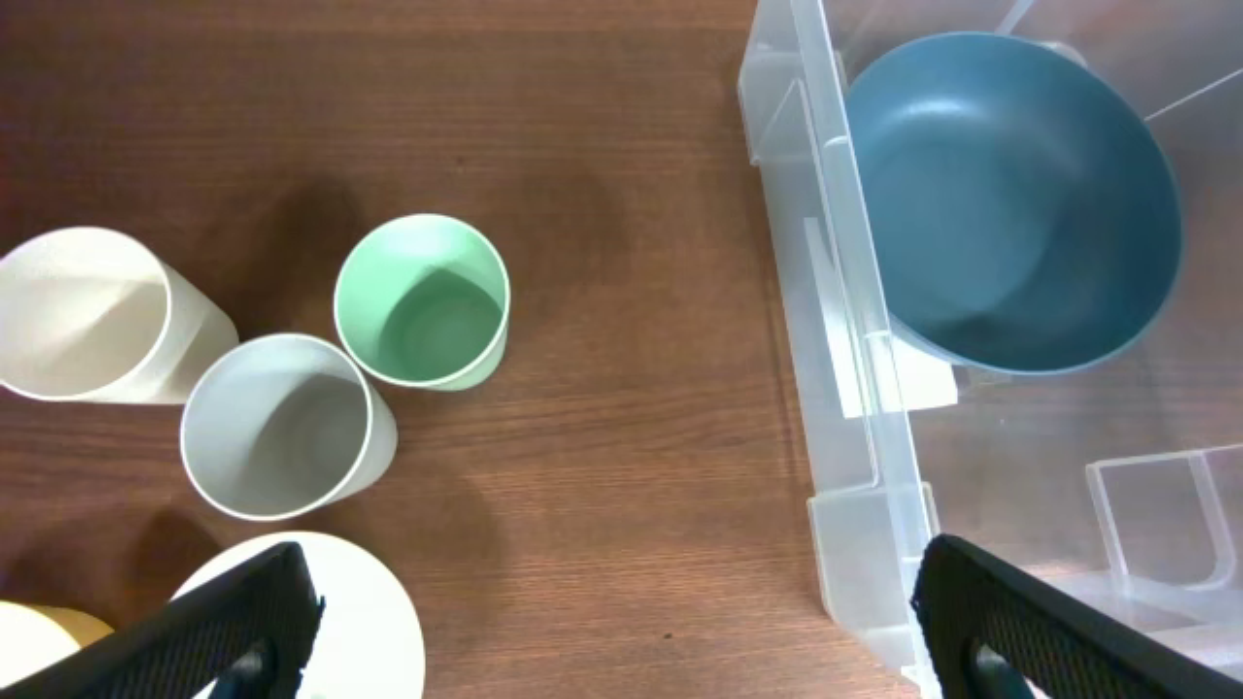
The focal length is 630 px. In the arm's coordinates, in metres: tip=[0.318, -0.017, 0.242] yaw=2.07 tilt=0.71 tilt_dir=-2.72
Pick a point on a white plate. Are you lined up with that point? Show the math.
White plate: at (369, 663)
Going straight down, the gripper lands at: (588, 530)
Offset right in the image ≈ -0.105 m
Offset up in the image ≈ -0.063 m
Image right, in the arm's axes = (cos(yaw), sin(yaw)) = (cos(2.07), sin(2.07)) = (-0.479, 0.878)
Image up, in the arm's axes = (-sin(yaw), cos(yaw)) = (-0.878, -0.479)
Move = offset right · image right + offset up · image up = -0.105 · (-0.479, 0.878) + (-0.063) · (-0.878, -0.479) = (0.106, -0.062) m
New position = tip + move = (0.318, -0.017) + (0.106, -0.062) = (0.424, -0.079) m
Length of the move = √(0.106² + (-0.062)²) = 0.123 m
Lined up (within 0.02 m)? 0.123 ≥ 0.02, so no
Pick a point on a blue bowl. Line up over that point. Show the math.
Blue bowl: at (1020, 191)
Going straight down, the gripper lands at: (588, 530)
Offset right in the image ≈ 0.268 m
Offset up in the image ≈ 0.209 m
Image right, in the arm's axes = (cos(yaw), sin(yaw)) = (cos(2.07), sin(2.07)) = (-0.479, 0.878)
Image up, in the arm's axes = (-sin(yaw), cos(yaw)) = (-0.878, -0.479)
Move = offset right · image right + offset up · image up = 0.268 · (-0.479, 0.878) + 0.209 · (-0.878, -0.479) = (-0.312, 0.135) m
New position = tip + move = (0.318, -0.017) + (-0.312, 0.135) = (0.006, 0.118) m
Length of the move = √((-0.312)² + 0.135²) = 0.340 m
Lined up to begin with (within 0.02 m)? 0.340 ≥ 0.02, so no
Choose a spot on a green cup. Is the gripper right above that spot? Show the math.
Green cup: at (420, 299)
Going straight down, the gripper lands at: (588, 530)
Offset right in the image ≈ -0.096 m
Offset up in the image ≈ 0.122 m
Image right, in the arm's axes = (cos(yaw), sin(yaw)) = (cos(2.07), sin(2.07)) = (-0.479, 0.878)
Image up, in the arm's axes = (-sin(yaw), cos(yaw)) = (-0.878, -0.479)
Move = offset right · image right + offset up · image up = -0.096 · (-0.479, 0.878) + 0.122 · (-0.878, -0.479) = (-0.061, -0.143) m
New position = tip + move = (0.318, -0.017) + (-0.061, -0.143) = (0.257, -0.160) m
Length of the move = √((-0.061)² + (-0.143)²) = 0.155 m
Lined up (within 0.02 m)? 0.155 ≥ 0.02, so no
